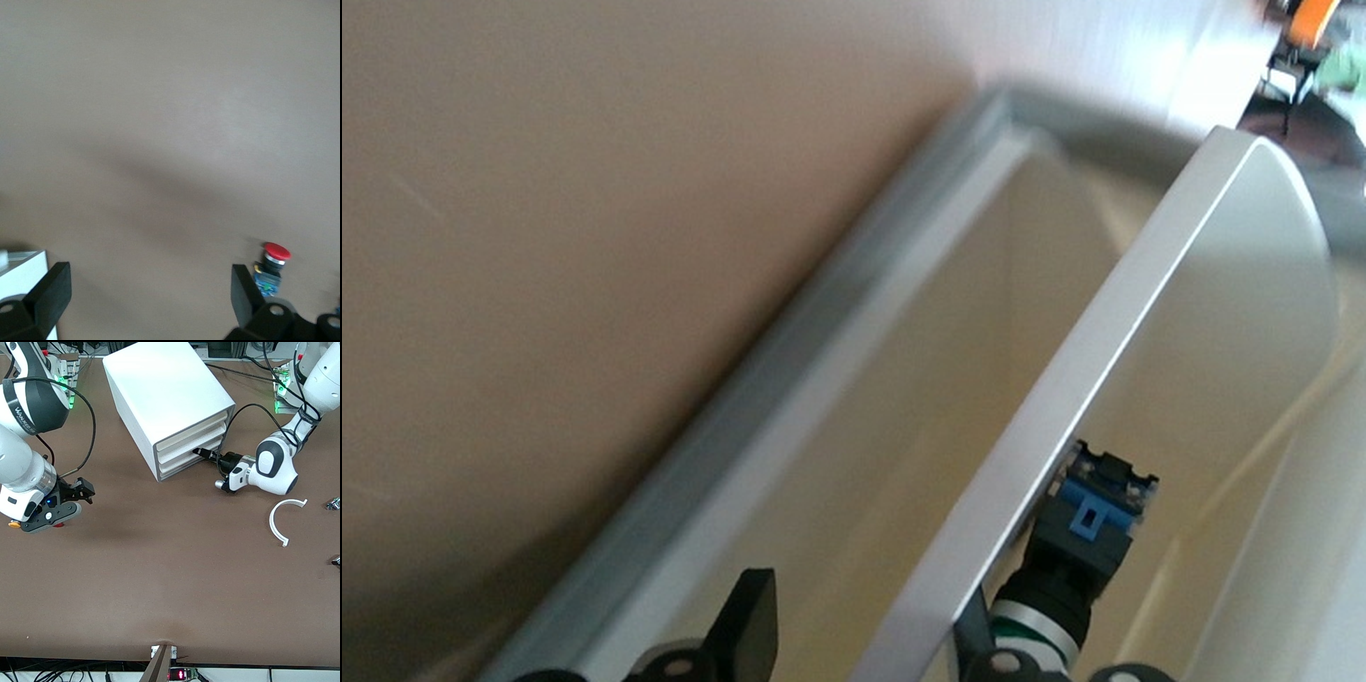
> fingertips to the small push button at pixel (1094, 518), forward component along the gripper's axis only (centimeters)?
Something like 2.3 cm.
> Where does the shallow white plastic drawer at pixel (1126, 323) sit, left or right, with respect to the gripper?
I'd say right.
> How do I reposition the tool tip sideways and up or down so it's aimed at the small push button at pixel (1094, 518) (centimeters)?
Move 6.3 cm to the right and 1.4 cm up to align with the small push button at pixel (1094, 518).
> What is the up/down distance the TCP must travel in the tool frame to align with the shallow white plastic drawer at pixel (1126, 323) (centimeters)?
Estimate: 6.8 cm up.
